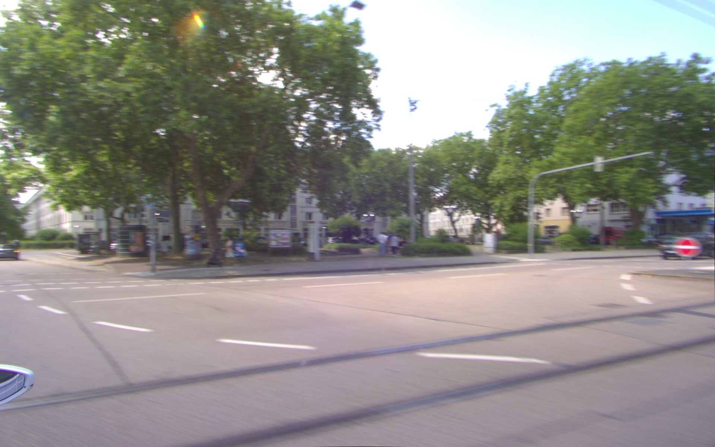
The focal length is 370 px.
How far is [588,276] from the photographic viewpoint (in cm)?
1375

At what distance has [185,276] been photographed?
611 inches

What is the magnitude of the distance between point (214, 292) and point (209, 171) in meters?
23.6

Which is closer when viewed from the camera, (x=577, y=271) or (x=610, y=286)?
(x=610, y=286)

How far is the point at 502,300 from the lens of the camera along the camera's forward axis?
8465mm

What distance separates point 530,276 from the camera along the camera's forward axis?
14.5 meters

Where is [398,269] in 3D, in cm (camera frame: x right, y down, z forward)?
(208, 195, 1870)

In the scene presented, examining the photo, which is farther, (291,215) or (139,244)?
(291,215)

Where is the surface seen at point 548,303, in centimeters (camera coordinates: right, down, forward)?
(420, 154, 805)

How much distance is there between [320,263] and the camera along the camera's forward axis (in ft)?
67.6

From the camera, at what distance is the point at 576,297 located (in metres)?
8.83

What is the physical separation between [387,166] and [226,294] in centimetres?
5034

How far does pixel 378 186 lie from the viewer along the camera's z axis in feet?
187

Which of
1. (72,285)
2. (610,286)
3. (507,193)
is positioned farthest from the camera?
(507,193)

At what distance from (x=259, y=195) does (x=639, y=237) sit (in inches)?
1520

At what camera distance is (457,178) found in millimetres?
60955

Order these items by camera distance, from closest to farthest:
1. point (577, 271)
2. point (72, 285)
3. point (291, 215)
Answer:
point (72, 285), point (577, 271), point (291, 215)

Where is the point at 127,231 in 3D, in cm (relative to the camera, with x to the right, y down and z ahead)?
(-2035, 8, 3223)

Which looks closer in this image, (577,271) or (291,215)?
(577,271)

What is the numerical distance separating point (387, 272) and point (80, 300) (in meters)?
11.9

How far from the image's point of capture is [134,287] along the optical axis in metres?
11.5

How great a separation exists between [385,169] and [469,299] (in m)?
54.2

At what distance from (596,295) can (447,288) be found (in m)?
3.74
